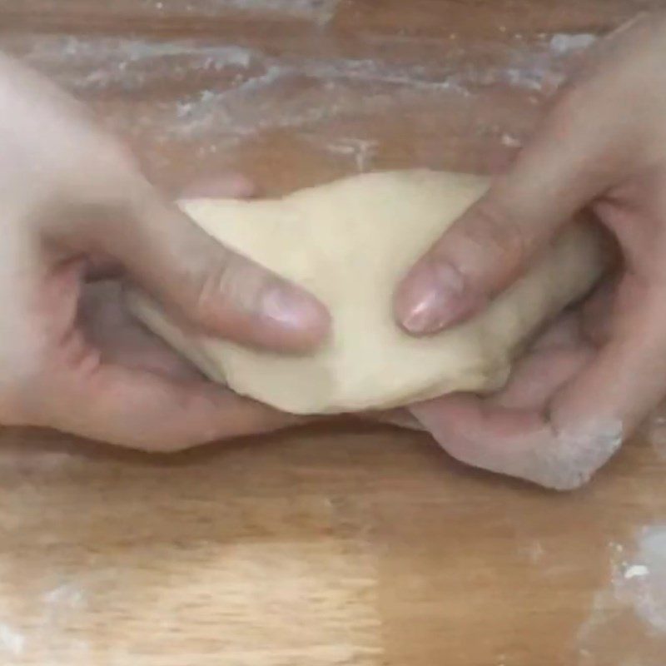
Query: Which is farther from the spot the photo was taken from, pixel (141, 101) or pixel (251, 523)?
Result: Looks like pixel (141, 101).
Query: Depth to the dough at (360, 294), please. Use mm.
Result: Looks like 487 millimetres.
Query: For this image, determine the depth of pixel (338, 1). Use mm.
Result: It's 600 millimetres away.
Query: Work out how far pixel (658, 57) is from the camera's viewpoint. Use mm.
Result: I'd say 490 millimetres.
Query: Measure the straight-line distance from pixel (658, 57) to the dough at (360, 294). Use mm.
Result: Best guess: 109 millimetres.
